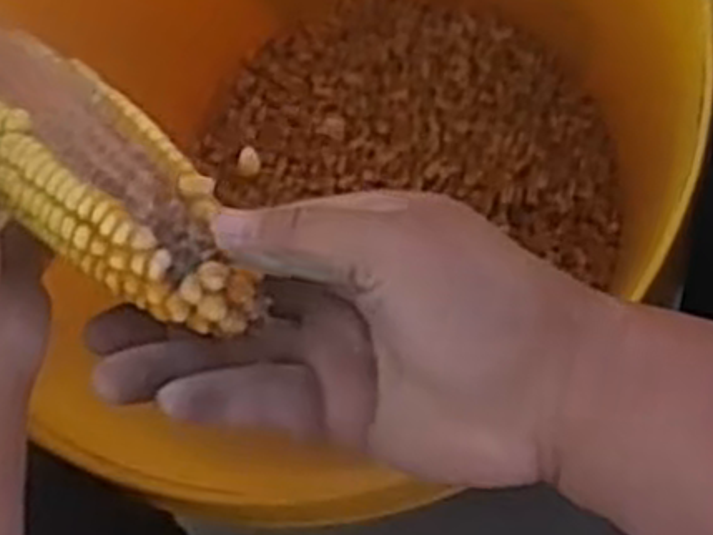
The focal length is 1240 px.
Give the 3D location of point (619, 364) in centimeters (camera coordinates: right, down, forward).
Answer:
(6.7, 2.5, 31.3)

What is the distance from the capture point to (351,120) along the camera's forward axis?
0.719 meters

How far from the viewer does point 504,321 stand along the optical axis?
0.317 metres

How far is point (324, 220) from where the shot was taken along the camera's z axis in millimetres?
332

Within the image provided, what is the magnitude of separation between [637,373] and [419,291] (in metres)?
0.060

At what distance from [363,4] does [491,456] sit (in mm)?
440

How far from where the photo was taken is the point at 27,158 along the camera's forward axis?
0.367m

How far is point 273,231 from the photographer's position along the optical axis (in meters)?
0.339

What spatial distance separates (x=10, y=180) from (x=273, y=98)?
369mm

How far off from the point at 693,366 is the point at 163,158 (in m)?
0.168

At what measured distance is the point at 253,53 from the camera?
731mm

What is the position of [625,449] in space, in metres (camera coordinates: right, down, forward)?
(0.069, 0.047, 0.316)

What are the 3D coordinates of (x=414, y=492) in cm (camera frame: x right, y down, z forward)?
(2.0, 7.3, 41.3)

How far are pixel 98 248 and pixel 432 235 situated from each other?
9.9 centimetres

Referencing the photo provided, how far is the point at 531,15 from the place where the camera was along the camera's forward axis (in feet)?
2.391

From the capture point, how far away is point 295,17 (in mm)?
730

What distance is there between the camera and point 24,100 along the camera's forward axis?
38.5 centimetres
